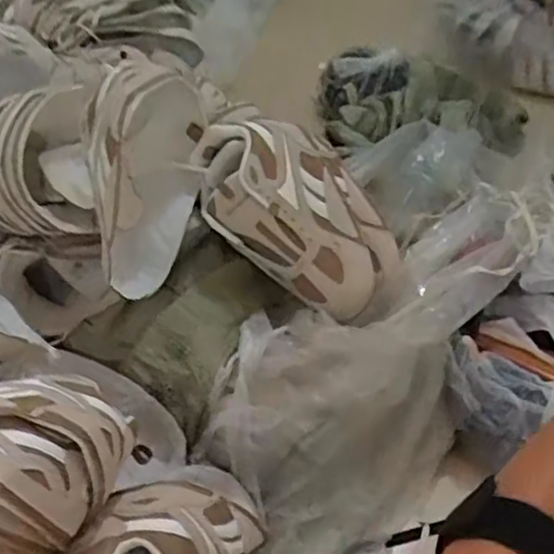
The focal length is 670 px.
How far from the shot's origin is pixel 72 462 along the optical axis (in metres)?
0.589

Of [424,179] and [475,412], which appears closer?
[475,412]

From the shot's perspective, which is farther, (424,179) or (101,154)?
(424,179)

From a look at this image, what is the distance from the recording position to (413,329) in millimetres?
743

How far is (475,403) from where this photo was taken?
786mm

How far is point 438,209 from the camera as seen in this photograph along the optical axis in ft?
3.296

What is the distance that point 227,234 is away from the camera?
78.7 centimetres

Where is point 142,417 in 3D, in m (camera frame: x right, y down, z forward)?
(-0.157, 0.164, 0.776)

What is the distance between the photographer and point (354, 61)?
4.365ft

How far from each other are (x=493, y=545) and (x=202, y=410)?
0.539m

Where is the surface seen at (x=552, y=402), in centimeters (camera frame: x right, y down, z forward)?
(32.1, 14.6, 77.0)

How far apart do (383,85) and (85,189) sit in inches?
31.78

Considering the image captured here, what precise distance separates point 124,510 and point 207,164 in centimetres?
39.1

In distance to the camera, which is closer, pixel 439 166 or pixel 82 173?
pixel 82 173

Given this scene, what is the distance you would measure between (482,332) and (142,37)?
73.9cm

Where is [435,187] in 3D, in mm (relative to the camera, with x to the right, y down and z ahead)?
(237, -133, 1002)

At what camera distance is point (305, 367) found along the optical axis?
746mm

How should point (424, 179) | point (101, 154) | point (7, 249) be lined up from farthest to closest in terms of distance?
point (424, 179) > point (7, 249) > point (101, 154)

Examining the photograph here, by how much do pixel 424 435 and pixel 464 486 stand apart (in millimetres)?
86

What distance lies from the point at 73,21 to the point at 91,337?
1.975ft

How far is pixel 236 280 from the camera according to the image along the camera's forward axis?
84.4 cm

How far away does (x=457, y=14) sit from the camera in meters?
1.543

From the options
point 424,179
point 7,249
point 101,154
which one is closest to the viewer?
point 101,154
